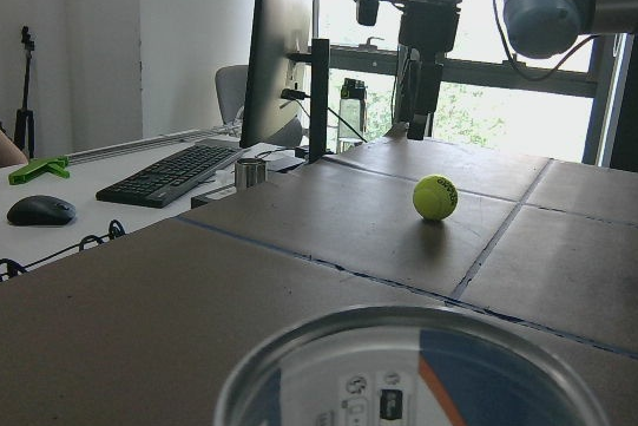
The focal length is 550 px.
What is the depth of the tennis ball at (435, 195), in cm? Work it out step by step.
Actual size ≈ 6.6 cm
Edge pixels: (435, 175), (435, 220)
Size in the image = 220 − 175 = 45 px
Distance = focal length × actual size / size in the image = 550 × 6.6 / 45 = 80.7 cm
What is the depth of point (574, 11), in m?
0.59
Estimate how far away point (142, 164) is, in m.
1.33
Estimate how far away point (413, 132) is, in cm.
76.1
